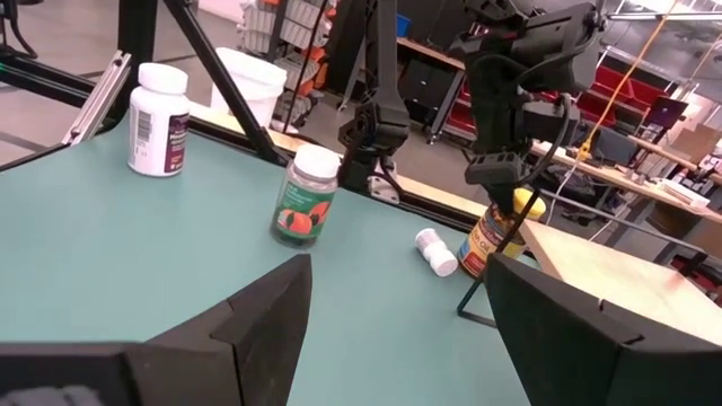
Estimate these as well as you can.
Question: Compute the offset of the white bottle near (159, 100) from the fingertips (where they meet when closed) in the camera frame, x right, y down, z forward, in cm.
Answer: (-24.6, -14.1, 31.3)

